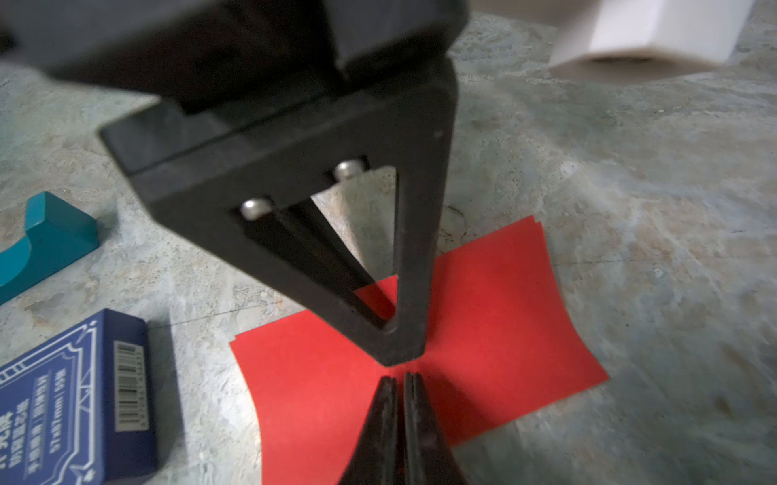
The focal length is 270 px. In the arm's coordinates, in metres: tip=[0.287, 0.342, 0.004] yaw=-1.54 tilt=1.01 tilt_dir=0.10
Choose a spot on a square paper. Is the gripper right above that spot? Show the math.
Square paper: at (496, 319)
Spot straight below the gripper: (397, 394)
Offset right in the image ~ 0.038 m
Offset up in the image ~ 0.024 m
Image right, in the arm's axes = (cos(yaw), sin(yaw)) = (cos(-1.54), sin(-1.54)) = (0.031, -1.000)
Image up, in the arm's axes = (-sin(yaw), cos(yaw)) = (1.000, 0.031)
Move = offset right * image right + offset up * image up = 0.038 * (0.031, -1.000) + 0.024 * (1.000, 0.031) = (0.025, -0.037) m
Goal = tip + move = (0.287, 0.342) + (0.025, -0.037) = (0.312, 0.305) m
Distance to move = sqrt(0.025**2 + (-0.037)**2) = 0.045 m
Lined up (within 0.02 m)? 0.045 >= 0.02, so no
